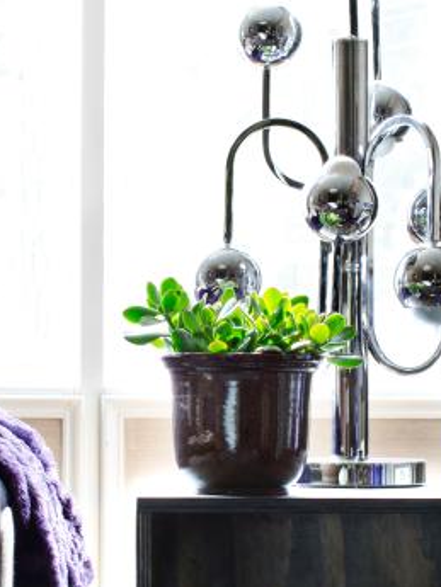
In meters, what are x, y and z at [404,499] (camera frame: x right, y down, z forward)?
(0.24, 0.26, 1.67)

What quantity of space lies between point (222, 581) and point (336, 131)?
2.36 feet

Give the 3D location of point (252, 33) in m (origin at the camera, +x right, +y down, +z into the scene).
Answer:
(0.05, -0.39, 2.04)

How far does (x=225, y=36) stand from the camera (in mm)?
2637

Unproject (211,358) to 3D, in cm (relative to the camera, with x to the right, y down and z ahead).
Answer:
(-1, 8, 172)

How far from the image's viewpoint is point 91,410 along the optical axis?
96.5 inches

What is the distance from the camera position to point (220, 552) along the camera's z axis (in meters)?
2.04

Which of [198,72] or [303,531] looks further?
[198,72]

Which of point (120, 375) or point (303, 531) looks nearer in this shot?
point (303, 531)

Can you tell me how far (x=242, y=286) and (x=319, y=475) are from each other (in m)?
0.31

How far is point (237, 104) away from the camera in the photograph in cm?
263

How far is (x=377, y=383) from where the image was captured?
2.55 metres

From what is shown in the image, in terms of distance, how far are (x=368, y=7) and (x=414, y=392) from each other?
0.76 metres

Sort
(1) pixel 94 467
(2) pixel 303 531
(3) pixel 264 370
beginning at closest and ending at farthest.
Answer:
1. (3) pixel 264 370
2. (2) pixel 303 531
3. (1) pixel 94 467

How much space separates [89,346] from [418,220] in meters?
0.76

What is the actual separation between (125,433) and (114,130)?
23.4 inches

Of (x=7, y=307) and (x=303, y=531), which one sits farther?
(x=7, y=307)

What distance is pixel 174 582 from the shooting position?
80.3 inches

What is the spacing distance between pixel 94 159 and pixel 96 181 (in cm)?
4

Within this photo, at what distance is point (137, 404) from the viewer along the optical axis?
2.44 metres

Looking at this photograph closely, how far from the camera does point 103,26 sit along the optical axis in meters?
2.51

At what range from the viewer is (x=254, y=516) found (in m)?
2.03

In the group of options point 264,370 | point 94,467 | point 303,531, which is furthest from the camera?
point 94,467
